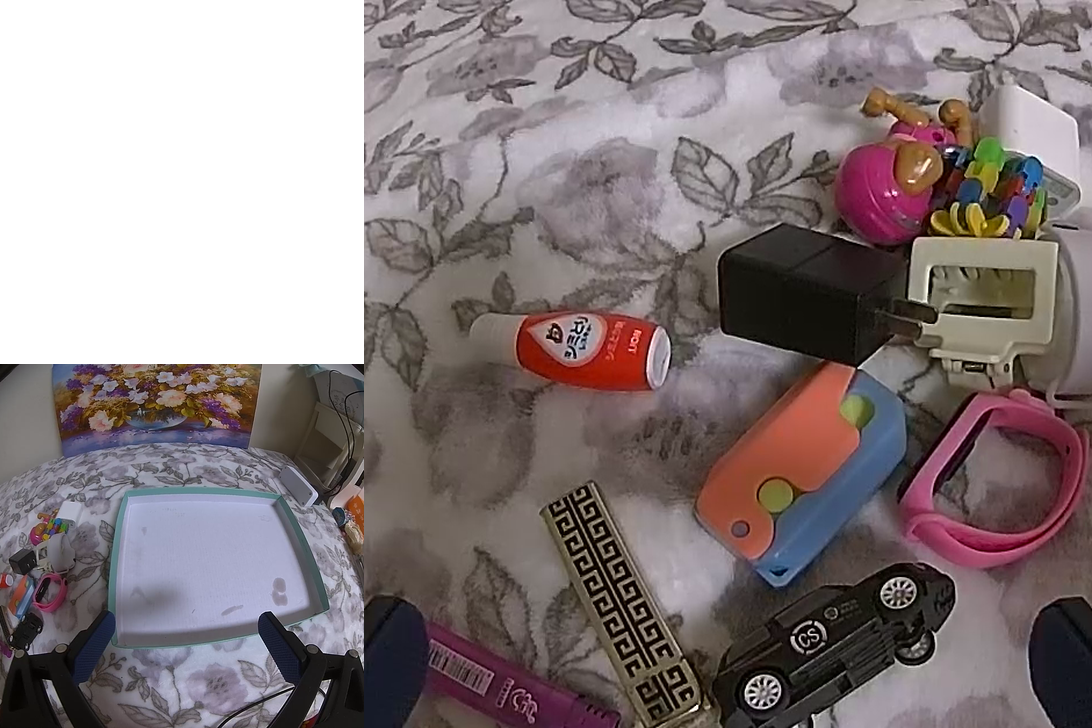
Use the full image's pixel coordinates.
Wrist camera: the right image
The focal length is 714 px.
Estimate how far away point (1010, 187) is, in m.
0.23
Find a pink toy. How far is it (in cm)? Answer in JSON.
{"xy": [891, 180], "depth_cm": 23.7}
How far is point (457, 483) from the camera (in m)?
0.24
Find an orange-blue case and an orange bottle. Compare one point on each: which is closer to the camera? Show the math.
Orange-blue case: at (803, 488), depth ≈ 20.7 cm
Orange bottle: at (590, 349), depth ≈ 23.9 cm
Compare the depths: 20.7 < 23.9
Closer: orange-blue case
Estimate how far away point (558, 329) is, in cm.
24.4
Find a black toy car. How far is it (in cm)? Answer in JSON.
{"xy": [832, 651], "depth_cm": 17.4}
